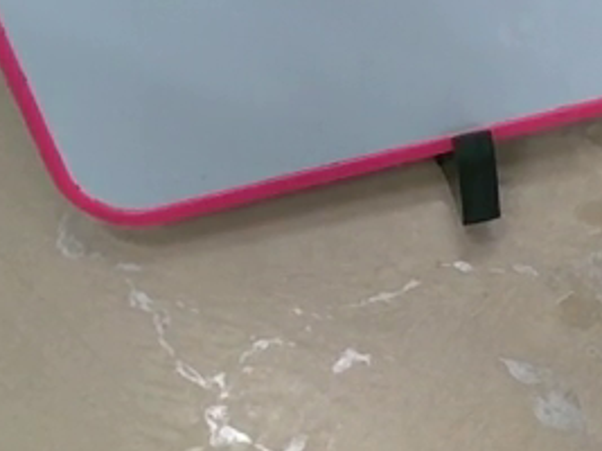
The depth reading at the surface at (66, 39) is 310 millimeters.
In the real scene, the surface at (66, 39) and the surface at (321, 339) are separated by 123 millimeters, point to point.
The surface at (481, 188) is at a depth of 322 millimeters.
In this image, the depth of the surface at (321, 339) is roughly 338 millimeters.
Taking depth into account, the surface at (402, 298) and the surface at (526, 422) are 61 millimeters apart.
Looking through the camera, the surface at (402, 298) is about 339 millimeters away.
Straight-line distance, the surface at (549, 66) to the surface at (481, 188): 45 millimeters.
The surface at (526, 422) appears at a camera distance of 321 millimeters.
